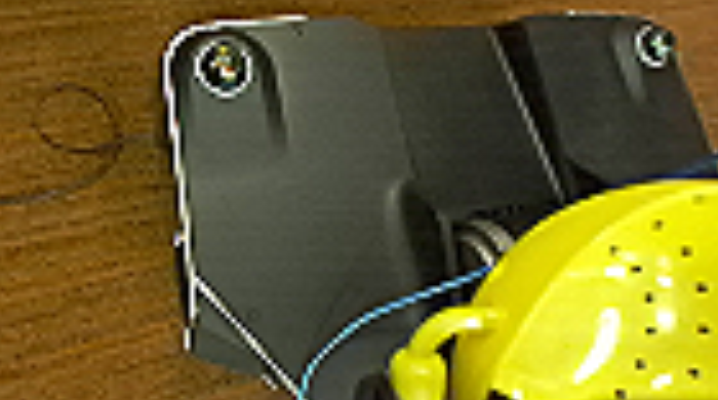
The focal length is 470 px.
Nearer to camera: the surface at (335, 69), or the surface at (28, 156)?
[A] the surface at (28, 156)
[B] the surface at (335, 69)
[B] the surface at (335, 69)
How much farther from the viewer is the surface at (484, 130) than the surface at (264, 84)?
[A] 0.097 metres
[B] 0.542 metres
[C] 0.306 metres
[D] 0.172 metres
[A] 0.097 metres
How far does the camera sit from the surface at (100, 7)?
[A] 0.685 metres
[B] 0.431 metres
[A] 0.685 metres
Estimate the distance from the camera to the surface at (602, 130).
[A] 0.572 metres
[B] 0.313 metres
[A] 0.572 metres
what is distance of the surface at (217, 125) to the camera
[A] 0.196 metres
[B] 0.426 metres
[B] 0.426 metres
